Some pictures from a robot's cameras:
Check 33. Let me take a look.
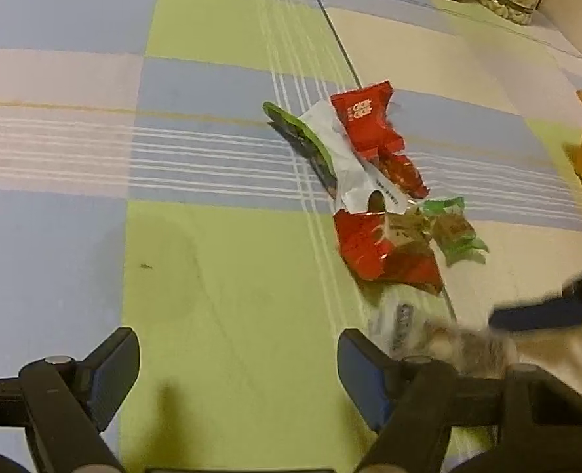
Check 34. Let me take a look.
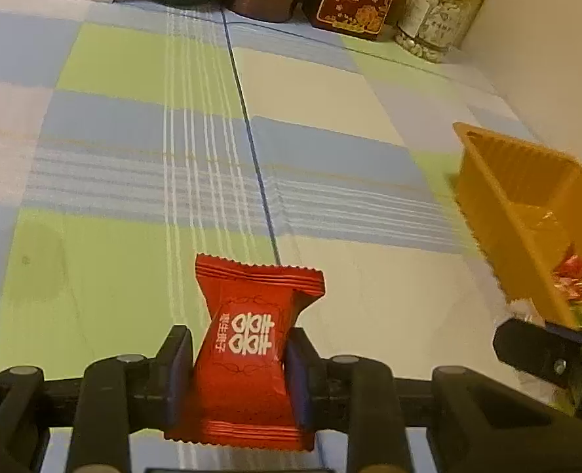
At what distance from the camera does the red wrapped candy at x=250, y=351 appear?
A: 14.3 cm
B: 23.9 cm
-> A
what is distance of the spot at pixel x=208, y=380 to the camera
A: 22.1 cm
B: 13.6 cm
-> B
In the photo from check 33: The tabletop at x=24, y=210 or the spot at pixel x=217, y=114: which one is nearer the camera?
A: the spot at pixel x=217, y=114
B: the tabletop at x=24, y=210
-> B
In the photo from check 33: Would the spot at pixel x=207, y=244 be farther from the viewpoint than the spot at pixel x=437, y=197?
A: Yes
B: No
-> B
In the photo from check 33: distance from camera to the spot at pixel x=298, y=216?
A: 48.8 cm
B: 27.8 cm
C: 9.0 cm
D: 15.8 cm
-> B
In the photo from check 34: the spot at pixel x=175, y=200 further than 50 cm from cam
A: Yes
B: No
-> B
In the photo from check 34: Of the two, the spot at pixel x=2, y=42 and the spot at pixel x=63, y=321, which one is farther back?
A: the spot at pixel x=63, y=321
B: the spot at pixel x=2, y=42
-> B
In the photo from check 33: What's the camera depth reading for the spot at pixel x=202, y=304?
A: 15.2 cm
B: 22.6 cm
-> B
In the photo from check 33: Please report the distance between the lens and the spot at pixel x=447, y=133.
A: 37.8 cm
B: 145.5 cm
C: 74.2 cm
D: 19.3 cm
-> A
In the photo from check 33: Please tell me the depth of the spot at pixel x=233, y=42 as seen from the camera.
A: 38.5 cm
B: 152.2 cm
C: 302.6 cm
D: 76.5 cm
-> A
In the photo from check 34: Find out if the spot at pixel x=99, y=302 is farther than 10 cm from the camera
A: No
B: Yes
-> B
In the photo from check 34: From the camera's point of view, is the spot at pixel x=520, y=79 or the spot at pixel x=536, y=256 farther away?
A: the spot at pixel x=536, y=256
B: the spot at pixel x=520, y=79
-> B
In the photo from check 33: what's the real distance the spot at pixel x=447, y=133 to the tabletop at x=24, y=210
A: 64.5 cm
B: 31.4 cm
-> B
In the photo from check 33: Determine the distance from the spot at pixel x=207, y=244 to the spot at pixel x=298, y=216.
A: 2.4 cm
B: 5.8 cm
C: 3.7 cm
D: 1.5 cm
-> B
